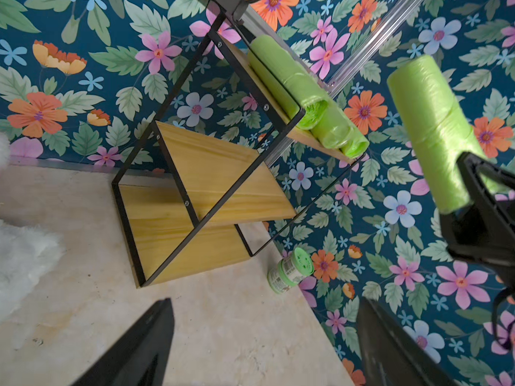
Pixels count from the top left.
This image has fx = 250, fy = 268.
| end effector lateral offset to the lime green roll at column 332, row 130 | 85 mm right |
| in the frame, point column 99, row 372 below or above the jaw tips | below |
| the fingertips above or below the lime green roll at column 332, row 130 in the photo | below |
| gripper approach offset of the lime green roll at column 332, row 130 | 265 mm |
